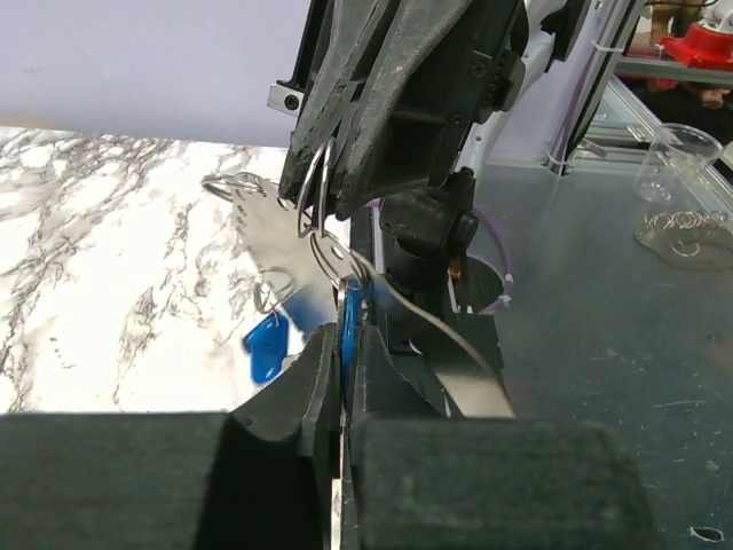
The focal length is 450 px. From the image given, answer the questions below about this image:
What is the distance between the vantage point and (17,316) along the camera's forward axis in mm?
429

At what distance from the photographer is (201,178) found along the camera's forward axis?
61.0cm

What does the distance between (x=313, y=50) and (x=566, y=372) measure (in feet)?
1.295

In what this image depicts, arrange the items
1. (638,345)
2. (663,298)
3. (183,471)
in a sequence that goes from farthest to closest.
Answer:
(663,298)
(638,345)
(183,471)

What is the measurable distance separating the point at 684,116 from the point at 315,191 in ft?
6.232

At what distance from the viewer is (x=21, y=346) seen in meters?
0.408

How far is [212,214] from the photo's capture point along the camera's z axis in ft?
1.840

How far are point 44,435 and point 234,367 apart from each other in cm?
40.3

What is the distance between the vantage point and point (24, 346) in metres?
0.408

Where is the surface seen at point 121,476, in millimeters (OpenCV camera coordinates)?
(-17, 13, 30)

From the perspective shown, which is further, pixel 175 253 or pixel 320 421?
pixel 175 253

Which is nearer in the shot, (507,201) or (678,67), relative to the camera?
(507,201)

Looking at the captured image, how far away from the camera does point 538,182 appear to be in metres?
0.685

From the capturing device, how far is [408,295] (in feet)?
1.579

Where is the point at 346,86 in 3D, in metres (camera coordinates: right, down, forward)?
(-0.006, -0.048, 0.112)

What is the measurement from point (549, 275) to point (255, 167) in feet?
1.384

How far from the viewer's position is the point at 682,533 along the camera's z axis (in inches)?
13.85
